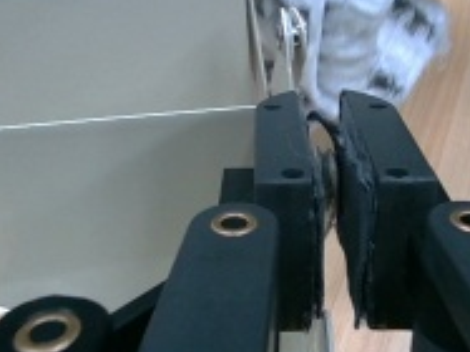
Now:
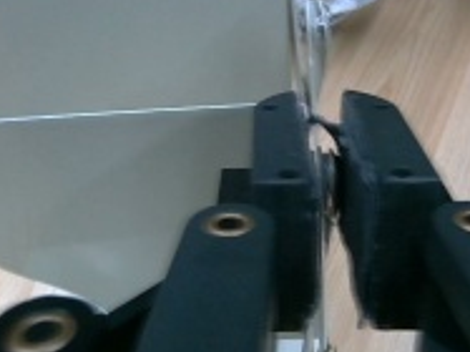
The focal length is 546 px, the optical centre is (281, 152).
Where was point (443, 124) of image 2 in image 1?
hidden
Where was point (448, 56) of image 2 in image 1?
[434, 98]
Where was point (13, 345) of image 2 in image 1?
on the gripper
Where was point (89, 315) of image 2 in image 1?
on the gripper
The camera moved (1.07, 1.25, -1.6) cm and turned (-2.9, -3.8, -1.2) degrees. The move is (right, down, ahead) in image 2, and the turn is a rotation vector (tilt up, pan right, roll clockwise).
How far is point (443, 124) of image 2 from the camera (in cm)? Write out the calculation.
In image 1: hidden, so can't triangulate
Estimated depth ~ 29.8 cm
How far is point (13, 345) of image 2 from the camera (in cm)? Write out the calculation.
In image 1: it moves with the camera, so can't triangulate
Estimated depth ~ 5.8 cm
